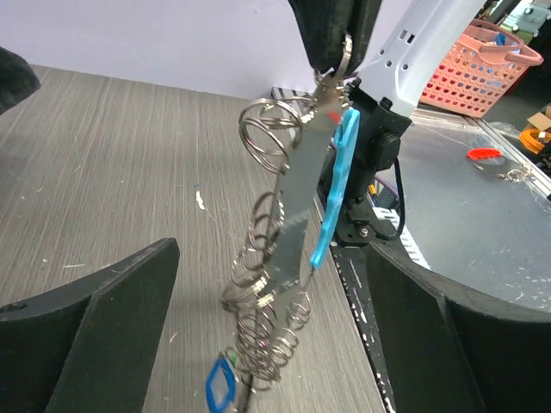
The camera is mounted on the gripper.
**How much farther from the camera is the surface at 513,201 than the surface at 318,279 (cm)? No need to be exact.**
approx. 24cm

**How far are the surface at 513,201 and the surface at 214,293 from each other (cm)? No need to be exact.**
approx. 57cm

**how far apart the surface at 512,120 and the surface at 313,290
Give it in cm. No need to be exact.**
approx. 402cm

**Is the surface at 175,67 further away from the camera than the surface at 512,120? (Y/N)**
N

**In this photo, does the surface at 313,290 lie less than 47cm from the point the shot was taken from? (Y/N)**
Y

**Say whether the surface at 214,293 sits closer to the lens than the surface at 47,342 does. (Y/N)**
N

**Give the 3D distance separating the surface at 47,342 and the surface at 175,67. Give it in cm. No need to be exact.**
approx. 64cm

